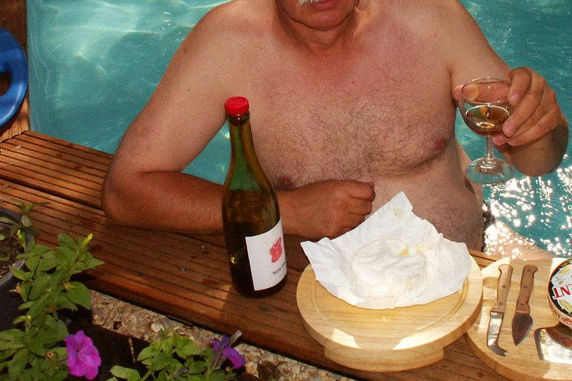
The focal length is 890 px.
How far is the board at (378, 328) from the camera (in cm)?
120.6
